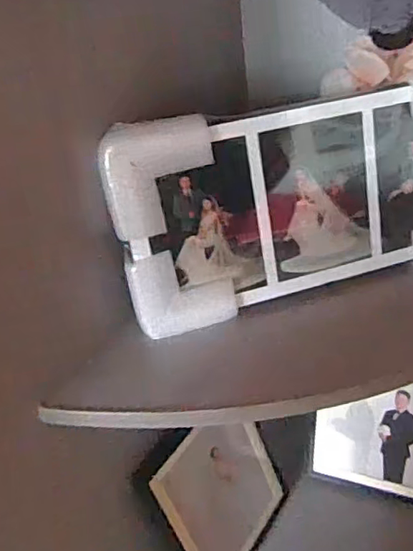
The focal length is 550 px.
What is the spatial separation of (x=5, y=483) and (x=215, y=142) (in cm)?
37.9

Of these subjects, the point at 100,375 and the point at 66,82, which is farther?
the point at 100,375

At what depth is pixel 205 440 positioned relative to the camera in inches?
29.01

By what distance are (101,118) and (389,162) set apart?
0.292 m

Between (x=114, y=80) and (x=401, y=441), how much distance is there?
2.115 feet

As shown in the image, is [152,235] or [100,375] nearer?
[152,235]

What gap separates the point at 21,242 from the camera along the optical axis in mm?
510

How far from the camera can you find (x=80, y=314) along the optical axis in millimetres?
571

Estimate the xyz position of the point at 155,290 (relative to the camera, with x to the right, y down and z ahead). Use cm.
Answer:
(-4.9, 1.4, 54.3)

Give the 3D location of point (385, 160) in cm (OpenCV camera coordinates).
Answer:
(18.5, -11.9, 55.3)

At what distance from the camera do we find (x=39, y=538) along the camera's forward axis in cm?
58.9

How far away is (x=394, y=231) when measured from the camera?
583 millimetres

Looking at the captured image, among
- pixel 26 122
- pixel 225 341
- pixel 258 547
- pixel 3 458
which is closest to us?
pixel 26 122

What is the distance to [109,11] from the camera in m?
0.490

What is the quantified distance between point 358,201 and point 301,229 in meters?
0.068

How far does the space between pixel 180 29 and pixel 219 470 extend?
21.98 inches

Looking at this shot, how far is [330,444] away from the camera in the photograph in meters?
0.862

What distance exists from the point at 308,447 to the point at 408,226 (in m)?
0.437

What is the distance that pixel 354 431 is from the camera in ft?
2.762

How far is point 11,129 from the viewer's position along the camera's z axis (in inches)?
18.50

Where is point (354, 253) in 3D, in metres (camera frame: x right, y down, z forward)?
(0.159, -0.024, 0.578)

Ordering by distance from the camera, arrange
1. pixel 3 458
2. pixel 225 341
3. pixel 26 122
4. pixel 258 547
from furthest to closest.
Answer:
pixel 258 547
pixel 225 341
pixel 3 458
pixel 26 122

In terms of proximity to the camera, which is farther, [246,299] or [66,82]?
[246,299]
